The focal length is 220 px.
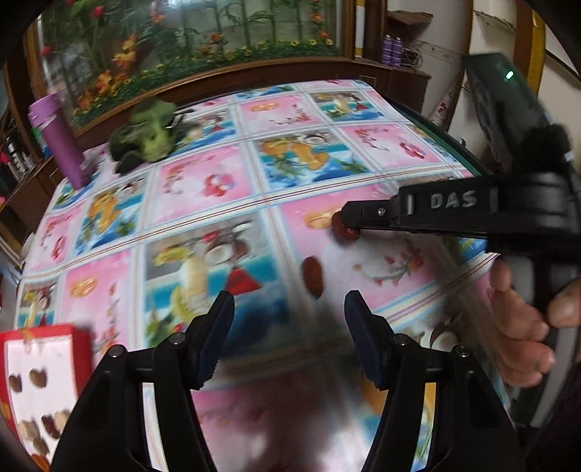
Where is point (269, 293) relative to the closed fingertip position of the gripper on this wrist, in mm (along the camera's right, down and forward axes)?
(-14, 5, 32)

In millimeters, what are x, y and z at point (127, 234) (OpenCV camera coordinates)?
(-179, -6, 203)

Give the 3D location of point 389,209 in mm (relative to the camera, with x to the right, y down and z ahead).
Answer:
(61, -18, 124)

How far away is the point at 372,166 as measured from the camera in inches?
9.88

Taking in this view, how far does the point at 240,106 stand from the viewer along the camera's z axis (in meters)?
0.363

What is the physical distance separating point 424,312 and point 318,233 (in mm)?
113

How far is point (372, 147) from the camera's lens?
27.9 centimetres

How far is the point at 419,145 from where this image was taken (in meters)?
0.289

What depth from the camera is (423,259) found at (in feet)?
0.566

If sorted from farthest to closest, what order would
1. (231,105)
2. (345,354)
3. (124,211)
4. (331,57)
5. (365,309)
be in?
1. (331,57)
2. (231,105)
3. (124,211)
4. (345,354)
5. (365,309)

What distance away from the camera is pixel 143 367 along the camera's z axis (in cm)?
6.1

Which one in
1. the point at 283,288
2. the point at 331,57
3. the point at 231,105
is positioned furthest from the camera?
the point at 331,57

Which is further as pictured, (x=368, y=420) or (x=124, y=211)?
(x=124, y=211)

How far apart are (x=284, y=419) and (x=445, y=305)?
14.9cm

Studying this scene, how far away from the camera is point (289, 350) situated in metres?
0.137

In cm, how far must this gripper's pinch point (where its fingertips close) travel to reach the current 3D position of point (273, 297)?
3.3

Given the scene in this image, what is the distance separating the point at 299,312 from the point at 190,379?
99 mm

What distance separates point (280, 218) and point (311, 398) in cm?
15.1

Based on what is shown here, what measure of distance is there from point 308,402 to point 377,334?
77 mm

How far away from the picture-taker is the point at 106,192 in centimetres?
25.6

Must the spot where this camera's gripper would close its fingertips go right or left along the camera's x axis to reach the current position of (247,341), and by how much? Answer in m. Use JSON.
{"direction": "left", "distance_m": 0.027}

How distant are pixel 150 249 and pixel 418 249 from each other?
0.254 metres

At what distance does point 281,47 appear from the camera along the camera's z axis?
0.856 metres

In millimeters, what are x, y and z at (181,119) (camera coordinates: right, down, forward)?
(-174, -195, 295)

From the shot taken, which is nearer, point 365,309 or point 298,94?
point 365,309

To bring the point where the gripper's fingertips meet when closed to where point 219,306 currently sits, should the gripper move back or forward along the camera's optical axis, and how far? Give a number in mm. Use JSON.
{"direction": "back", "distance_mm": 29}
